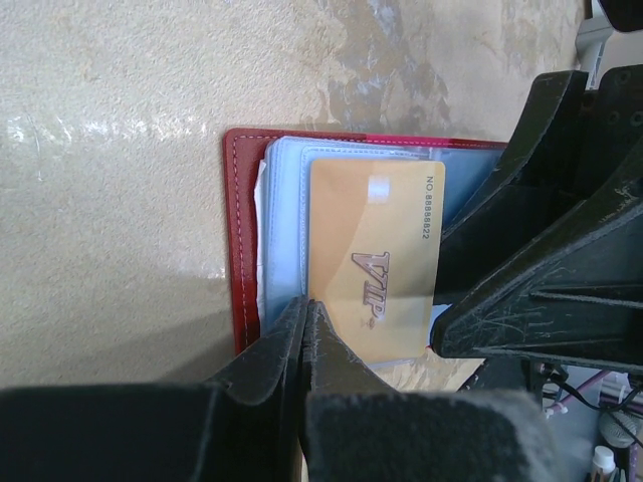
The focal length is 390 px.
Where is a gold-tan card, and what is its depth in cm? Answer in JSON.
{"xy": [376, 210], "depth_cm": 14.8}
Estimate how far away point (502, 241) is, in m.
0.166
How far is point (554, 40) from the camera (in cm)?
34.8
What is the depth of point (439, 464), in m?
0.029
